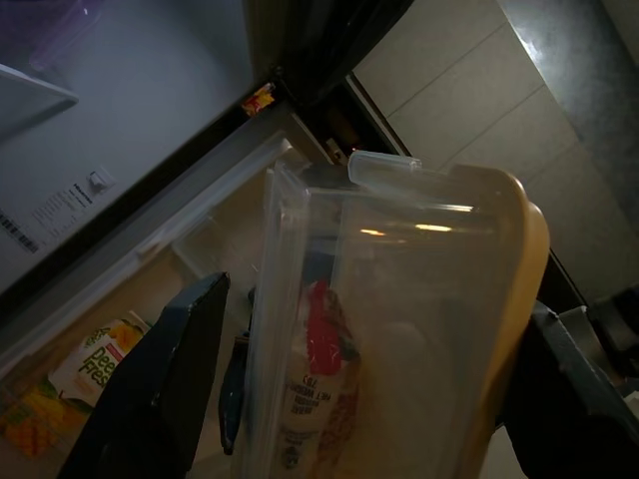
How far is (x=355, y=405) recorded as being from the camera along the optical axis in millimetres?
90

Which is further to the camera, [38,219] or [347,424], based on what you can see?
[38,219]

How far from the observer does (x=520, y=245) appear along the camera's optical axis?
7.0cm

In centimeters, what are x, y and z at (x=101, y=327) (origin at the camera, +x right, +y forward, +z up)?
(-31.1, 56.4, -12.8)

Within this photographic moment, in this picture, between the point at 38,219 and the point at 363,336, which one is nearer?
the point at 363,336

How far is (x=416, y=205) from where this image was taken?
0.277 ft

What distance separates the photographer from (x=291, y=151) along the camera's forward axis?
1.880 ft

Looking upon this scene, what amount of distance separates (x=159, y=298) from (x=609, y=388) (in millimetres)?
578

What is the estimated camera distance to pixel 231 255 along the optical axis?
0.556 metres

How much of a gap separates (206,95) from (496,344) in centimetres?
55.8

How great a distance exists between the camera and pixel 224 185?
0.565 metres

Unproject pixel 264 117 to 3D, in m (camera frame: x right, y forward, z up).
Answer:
(-0.083, 0.576, 0.171)

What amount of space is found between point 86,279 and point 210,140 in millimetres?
261

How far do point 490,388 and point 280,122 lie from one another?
21.53 inches

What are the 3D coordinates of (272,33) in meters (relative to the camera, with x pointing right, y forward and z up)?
(-0.039, 0.315, 0.160)

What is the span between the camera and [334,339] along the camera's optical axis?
0.088 m

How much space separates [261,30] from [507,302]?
0.911 feet

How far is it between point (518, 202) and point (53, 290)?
640mm

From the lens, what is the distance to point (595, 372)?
2.71 inches

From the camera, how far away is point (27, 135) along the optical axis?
517 mm

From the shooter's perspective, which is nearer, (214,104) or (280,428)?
(280,428)
